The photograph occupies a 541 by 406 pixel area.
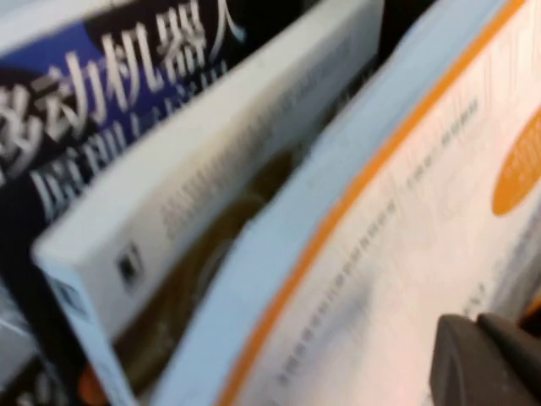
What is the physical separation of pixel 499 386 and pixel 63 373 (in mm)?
221

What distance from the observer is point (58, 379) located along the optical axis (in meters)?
0.254

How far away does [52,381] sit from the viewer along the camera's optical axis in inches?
10.21

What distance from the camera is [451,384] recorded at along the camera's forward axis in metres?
0.102

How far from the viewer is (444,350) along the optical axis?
0.110m

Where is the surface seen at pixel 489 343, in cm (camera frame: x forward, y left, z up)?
(9.9, -4.2, -2.5)

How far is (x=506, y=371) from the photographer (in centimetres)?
8.8

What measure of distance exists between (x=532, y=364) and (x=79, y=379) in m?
0.226

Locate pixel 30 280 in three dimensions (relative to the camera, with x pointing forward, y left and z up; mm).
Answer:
(215, 99, -27)

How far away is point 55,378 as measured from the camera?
25.5cm

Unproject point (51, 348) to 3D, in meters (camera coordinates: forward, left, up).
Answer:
(0.237, 0.100, -0.061)

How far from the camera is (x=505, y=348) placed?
97 mm

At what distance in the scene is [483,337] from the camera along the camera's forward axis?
3.98 inches

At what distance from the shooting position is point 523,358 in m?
0.093
